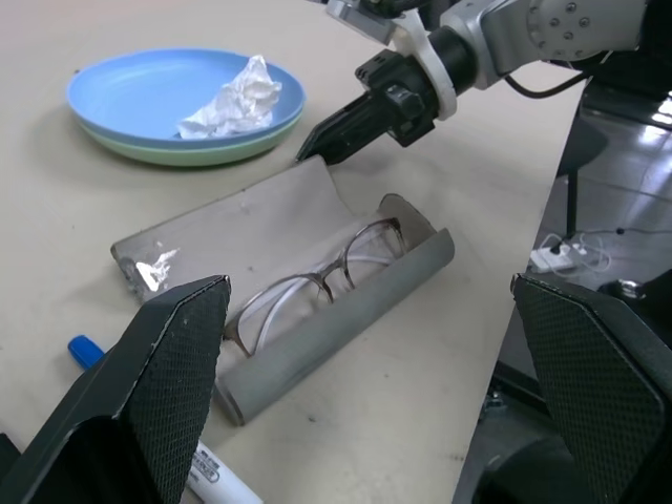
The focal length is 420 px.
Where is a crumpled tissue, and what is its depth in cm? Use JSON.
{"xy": [234, 97], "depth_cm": 31.4}
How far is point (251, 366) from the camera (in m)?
0.19
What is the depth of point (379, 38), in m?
0.27
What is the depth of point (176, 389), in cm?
7.1
